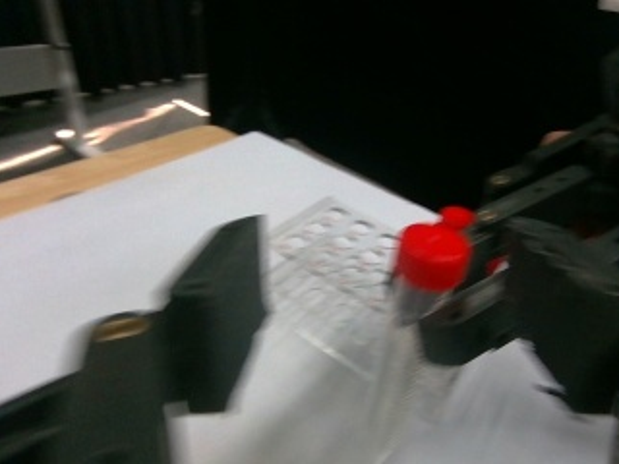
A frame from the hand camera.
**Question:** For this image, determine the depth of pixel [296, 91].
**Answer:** ~51.4 inches

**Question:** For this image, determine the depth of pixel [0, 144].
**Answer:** ~68.2 inches

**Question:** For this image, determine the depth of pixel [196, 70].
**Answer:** ~99.9 inches

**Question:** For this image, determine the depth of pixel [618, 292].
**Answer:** ~2.6 inches

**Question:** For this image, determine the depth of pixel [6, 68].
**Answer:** ~58.9 inches

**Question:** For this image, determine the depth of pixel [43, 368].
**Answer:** ~11.1 inches

